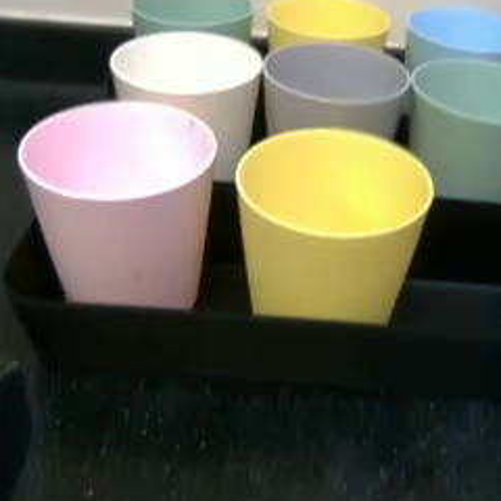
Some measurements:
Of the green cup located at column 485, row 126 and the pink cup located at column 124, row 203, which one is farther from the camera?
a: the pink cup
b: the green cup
b
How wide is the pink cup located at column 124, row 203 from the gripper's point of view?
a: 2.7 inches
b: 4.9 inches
a
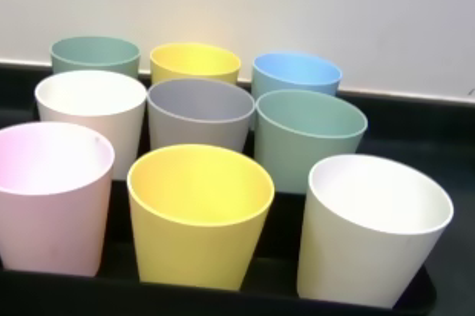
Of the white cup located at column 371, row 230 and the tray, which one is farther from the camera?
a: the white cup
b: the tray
b
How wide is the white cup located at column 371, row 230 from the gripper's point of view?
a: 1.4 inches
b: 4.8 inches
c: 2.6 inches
c
